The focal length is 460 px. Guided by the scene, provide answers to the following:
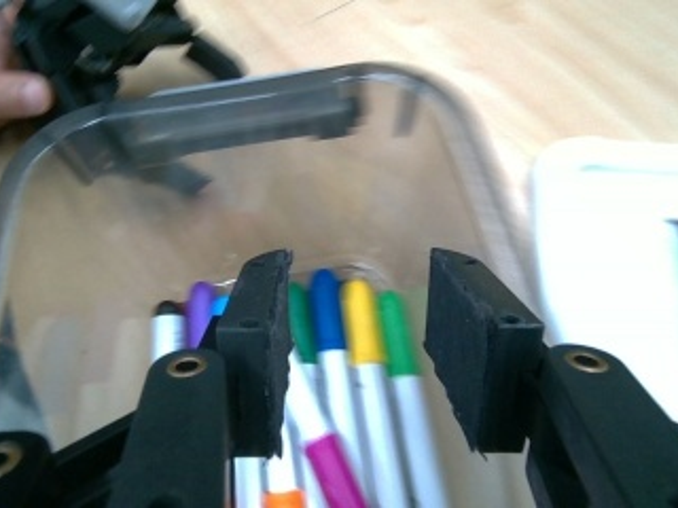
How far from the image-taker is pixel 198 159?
7.54 inches

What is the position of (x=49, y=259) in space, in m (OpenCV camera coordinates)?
(-0.104, 0.002, 0.161)

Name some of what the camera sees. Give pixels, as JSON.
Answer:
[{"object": "clear container", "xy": [191, 104]}]

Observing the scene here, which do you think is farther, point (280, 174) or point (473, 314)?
point (280, 174)

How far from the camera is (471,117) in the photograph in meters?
0.159

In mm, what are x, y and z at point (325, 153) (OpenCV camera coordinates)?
(-6, -44, 199)

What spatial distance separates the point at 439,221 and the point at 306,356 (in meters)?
0.099

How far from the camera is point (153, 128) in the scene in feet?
0.563

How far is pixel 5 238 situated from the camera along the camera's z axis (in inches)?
5.63

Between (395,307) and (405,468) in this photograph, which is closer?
(405,468)

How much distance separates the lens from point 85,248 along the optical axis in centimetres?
18.4

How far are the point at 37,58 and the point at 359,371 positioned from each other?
0.770 ft

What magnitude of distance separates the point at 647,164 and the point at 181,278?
0.292 meters

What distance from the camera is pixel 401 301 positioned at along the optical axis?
249 millimetres

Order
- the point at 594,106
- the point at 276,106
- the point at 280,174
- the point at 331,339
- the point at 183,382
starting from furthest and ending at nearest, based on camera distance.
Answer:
the point at 594,106, the point at 331,339, the point at 280,174, the point at 276,106, the point at 183,382

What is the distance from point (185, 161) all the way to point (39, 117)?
161mm

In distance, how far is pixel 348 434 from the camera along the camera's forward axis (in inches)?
8.54

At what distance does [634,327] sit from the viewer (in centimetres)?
24.7
